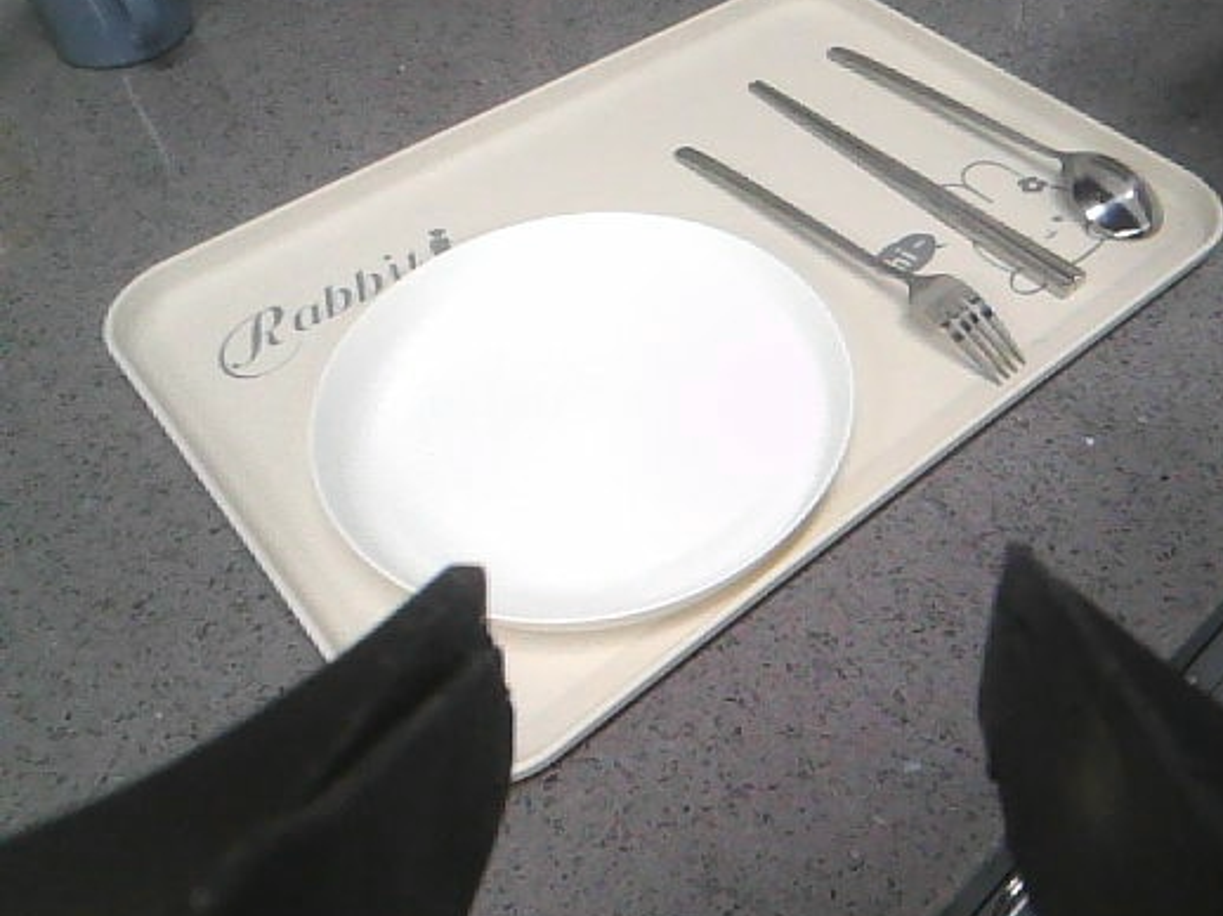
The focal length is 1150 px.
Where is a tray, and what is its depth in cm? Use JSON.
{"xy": [223, 331], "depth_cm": 44.4}
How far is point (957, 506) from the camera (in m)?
0.385
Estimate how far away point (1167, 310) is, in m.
0.443
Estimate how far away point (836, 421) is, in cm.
39.3
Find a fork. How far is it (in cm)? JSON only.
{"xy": [947, 305], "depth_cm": 42.5}
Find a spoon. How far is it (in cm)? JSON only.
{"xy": [1115, 199], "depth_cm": 47.8}
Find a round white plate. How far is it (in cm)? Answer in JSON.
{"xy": [596, 407], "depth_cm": 41.2}
